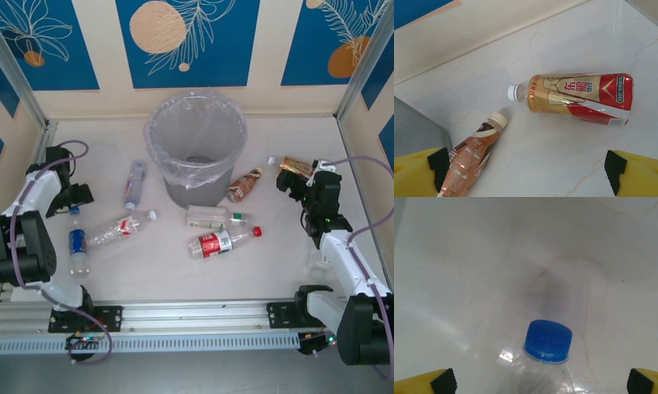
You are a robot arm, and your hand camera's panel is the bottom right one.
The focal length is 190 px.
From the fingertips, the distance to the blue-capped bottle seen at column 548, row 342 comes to 2.6 centimeters.
